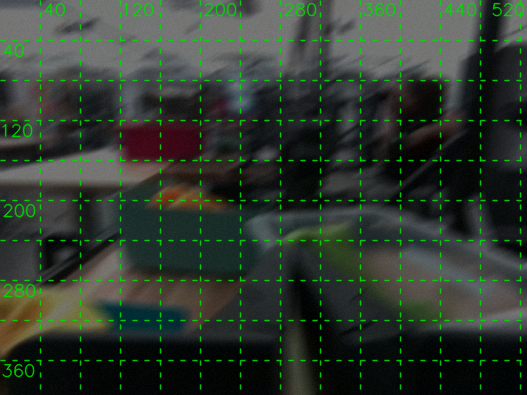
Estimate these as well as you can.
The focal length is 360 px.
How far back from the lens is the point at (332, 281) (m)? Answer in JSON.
{"value_m": 0.08}
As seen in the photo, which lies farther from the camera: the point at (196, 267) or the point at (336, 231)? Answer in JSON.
{"value": "point at (196, 267)"}
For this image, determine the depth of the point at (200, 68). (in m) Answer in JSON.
{"value_m": 5.36}
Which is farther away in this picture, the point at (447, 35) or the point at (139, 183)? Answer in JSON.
{"value": "point at (447, 35)"}
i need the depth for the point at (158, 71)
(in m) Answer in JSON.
{"value_m": 5.42}
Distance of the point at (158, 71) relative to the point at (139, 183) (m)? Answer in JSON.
{"value_m": 4.48}
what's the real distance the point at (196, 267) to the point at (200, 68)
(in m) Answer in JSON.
{"value_m": 5.26}
